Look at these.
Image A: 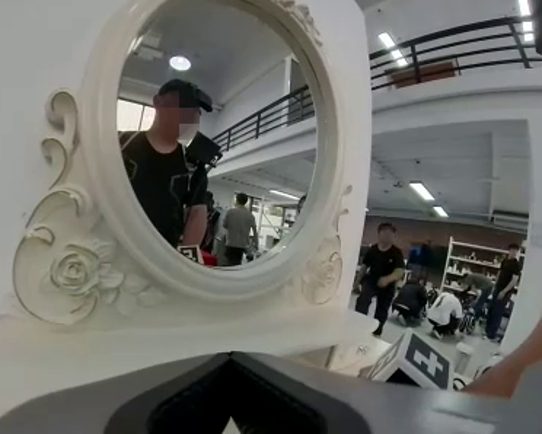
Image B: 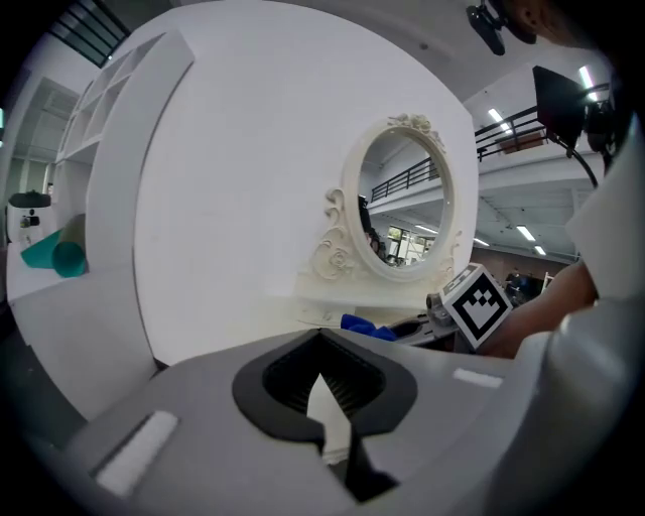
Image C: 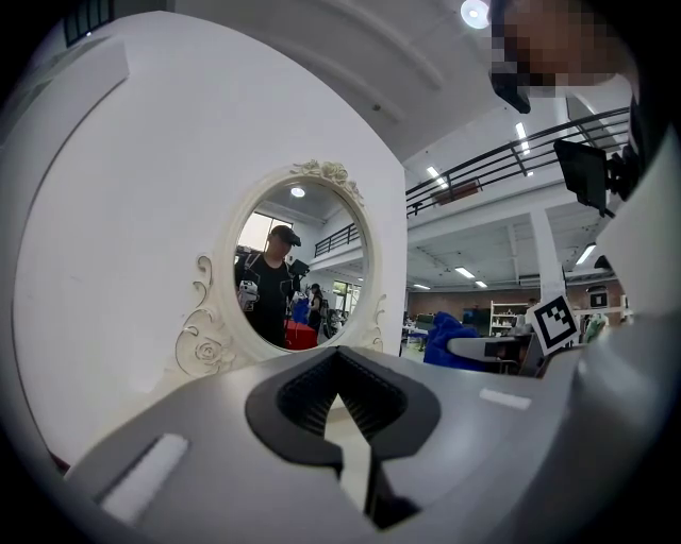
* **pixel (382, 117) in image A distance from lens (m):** 2.567
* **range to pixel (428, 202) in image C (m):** 2.904
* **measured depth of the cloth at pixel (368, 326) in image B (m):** 0.204
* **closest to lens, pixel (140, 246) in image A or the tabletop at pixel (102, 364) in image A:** tabletop at pixel (102, 364) in image A
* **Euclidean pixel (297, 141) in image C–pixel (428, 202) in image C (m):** 3.257
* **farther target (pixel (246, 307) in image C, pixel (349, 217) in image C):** pixel (349, 217) in image C
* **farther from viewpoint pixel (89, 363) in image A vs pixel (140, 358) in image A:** pixel (140, 358) in image A
